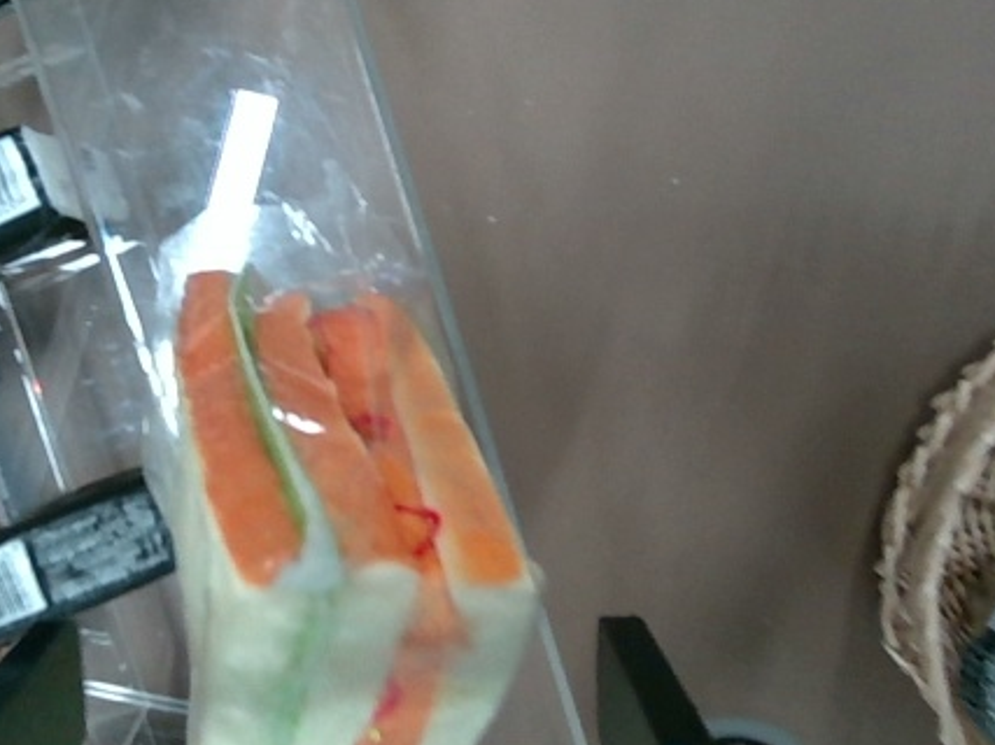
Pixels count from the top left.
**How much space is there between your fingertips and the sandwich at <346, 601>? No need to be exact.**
It measures 4 cm.

